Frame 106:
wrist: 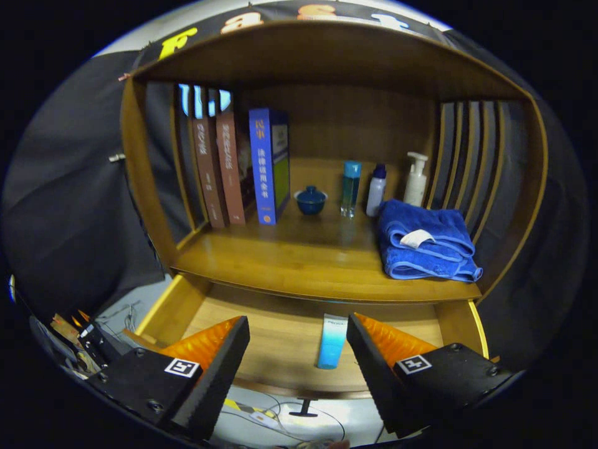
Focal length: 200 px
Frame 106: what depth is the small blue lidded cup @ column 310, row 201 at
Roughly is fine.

approx. 0.44 meters

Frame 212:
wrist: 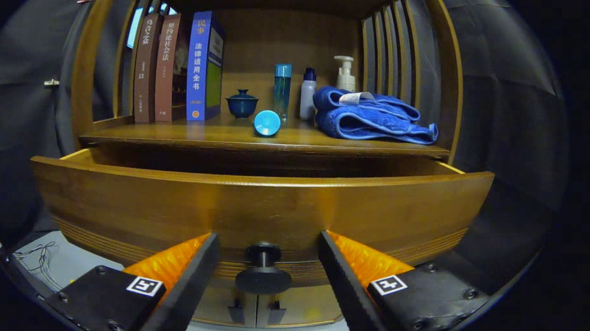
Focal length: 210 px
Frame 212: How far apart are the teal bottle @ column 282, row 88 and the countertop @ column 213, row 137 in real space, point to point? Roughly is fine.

approx. 0.26 meters

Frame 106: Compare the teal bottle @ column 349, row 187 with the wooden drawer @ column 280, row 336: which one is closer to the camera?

the wooden drawer

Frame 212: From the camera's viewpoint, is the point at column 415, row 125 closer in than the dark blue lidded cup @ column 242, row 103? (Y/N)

Y

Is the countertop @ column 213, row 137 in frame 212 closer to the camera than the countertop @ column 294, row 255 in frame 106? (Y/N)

Y

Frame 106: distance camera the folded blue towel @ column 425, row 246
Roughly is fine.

approx. 0.25 meters

